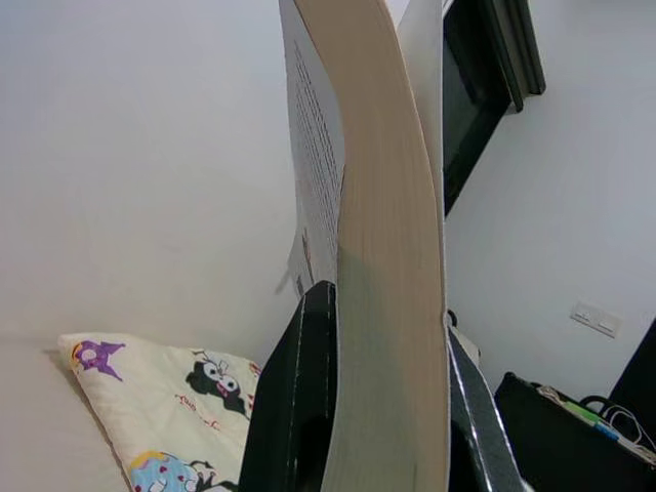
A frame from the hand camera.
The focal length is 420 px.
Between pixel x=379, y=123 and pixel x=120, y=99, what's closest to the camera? Pixel x=379, y=123.
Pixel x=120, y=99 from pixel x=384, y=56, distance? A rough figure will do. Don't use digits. Ninety centimetres.
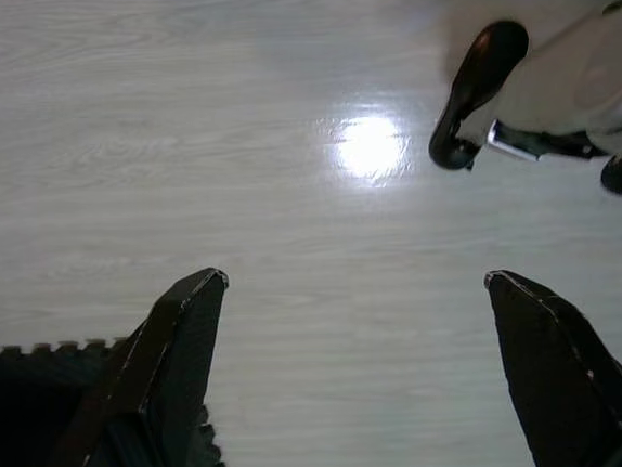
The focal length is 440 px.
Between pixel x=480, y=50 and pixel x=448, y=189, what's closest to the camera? Pixel x=480, y=50.
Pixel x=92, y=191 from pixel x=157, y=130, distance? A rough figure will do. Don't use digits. Fifteen centimetres.
